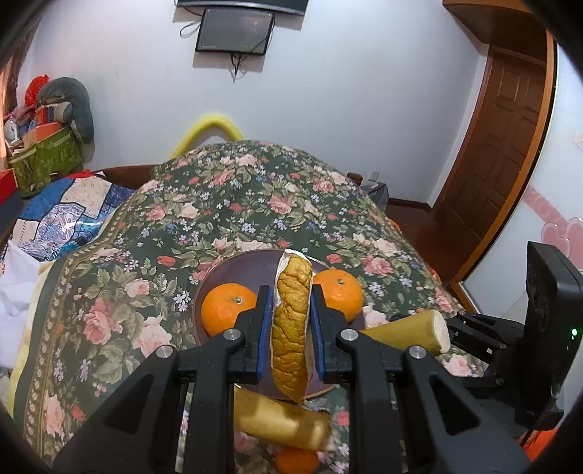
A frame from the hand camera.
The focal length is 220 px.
How far off is the round dark purple plate at 233,269 from the wrinkled yellow rind at 292,324?
distance from the wrinkled yellow rind at 292,324 to the round dark purple plate at 233,269 is roughly 18.1 cm
How far off is the floral green bedspread at 254,196 from point 318,107?
distance from point 318,107 to the floral green bedspread at 254,196 is roughly 113.8 cm
How far off is point 403,154 from point 234,169?
distance from point 234,169 to point 403,154 is roughly 166.6 cm
